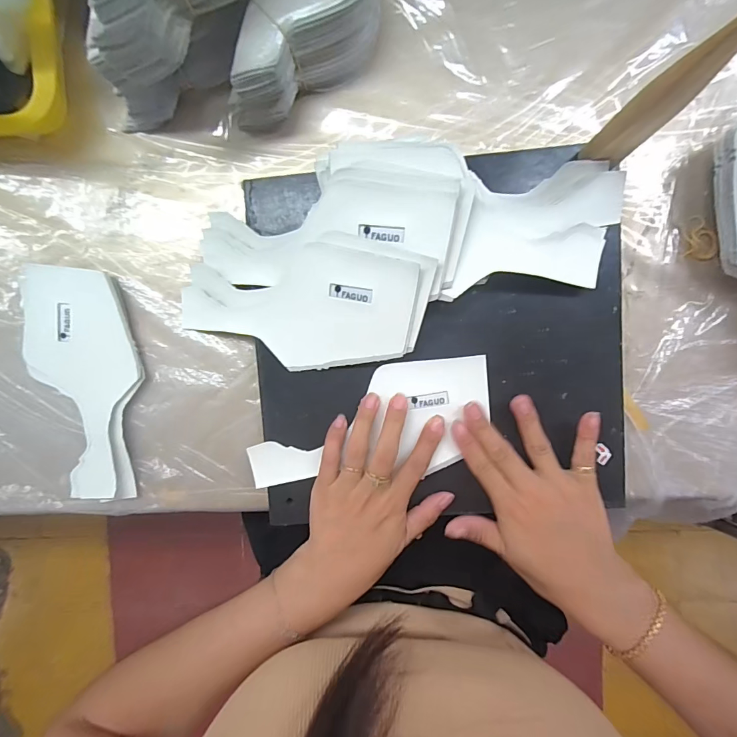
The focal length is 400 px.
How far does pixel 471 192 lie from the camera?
284 millimetres

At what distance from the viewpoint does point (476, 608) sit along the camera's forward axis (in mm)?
355

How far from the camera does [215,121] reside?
356 millimetres

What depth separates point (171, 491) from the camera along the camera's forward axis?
14.88 inches

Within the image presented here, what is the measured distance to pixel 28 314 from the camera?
14.42 inches

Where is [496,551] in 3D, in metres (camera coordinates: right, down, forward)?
(0.099, 0.141, 0.308)

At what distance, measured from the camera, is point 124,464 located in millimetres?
371

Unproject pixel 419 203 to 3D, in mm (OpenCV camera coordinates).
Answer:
(37, -119, 287)

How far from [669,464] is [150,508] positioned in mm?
468

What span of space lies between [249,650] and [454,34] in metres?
0.51

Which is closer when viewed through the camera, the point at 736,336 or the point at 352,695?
the point at 352,695

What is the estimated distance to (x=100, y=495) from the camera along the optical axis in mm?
371

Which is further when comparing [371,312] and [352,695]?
[371,312]

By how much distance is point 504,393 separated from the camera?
13.08 inches

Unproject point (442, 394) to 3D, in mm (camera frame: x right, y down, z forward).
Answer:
(63, 22, 337)

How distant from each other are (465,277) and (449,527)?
0.640 ft

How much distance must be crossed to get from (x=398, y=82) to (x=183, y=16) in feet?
0.55

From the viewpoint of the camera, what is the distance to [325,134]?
0.35 metres

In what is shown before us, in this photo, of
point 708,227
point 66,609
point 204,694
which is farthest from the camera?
point 66,609

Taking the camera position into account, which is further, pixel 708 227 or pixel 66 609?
pixel 66 609

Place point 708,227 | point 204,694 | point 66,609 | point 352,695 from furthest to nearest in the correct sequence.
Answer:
point 66,609, point 708,227, point 204,694, point 352,695

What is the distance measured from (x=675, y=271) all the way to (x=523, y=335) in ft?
0.47

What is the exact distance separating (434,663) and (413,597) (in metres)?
0.13
